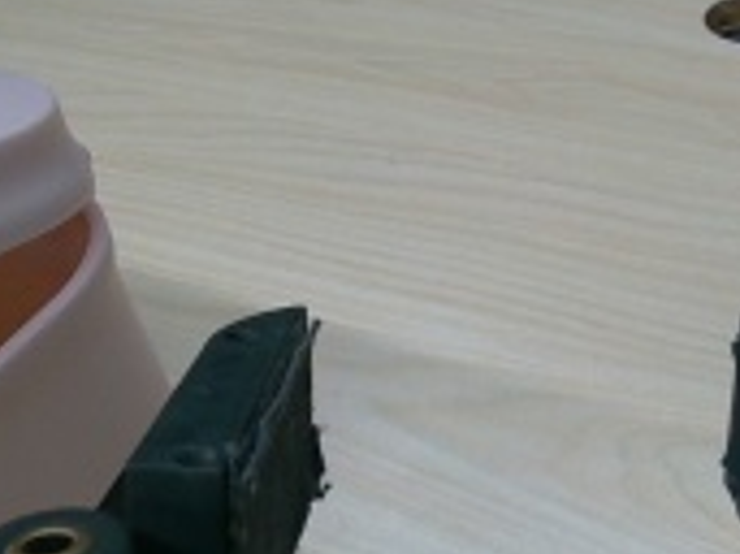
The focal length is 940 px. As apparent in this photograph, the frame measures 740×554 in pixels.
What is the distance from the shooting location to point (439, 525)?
0.26 m

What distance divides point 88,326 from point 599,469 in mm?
159

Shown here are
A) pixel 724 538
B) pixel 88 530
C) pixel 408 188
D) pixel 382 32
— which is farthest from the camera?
pixel 382 32

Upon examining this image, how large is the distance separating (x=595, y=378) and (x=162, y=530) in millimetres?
236

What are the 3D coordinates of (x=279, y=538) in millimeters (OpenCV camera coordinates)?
(-8, 23, 82)

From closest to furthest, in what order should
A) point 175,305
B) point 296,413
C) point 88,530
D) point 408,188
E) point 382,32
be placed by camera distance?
point 88,530 → point 296,413 → point 175,305 → point 408,188 → point 382,32

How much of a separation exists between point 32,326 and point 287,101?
304 mm

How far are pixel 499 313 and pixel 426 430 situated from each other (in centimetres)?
5.4

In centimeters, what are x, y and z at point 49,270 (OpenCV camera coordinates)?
(-6.7, -0.1, 20.4)

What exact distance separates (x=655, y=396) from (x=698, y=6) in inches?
9.87

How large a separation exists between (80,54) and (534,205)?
284 millimetres

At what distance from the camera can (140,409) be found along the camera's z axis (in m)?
0.18

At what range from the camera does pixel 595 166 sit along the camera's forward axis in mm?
372

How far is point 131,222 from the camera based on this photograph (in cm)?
39.6

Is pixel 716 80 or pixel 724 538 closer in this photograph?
pixel 724 538

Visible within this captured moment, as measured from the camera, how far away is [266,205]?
0.39m

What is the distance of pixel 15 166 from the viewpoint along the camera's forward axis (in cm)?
16.3

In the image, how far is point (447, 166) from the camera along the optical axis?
0.39m

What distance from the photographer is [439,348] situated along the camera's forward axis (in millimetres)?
313

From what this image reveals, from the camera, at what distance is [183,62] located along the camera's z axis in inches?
19.35

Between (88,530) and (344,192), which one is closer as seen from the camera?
(88,530)

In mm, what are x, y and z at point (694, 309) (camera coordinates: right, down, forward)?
(108, 11, 305)

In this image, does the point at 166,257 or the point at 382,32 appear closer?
the point at 166,257
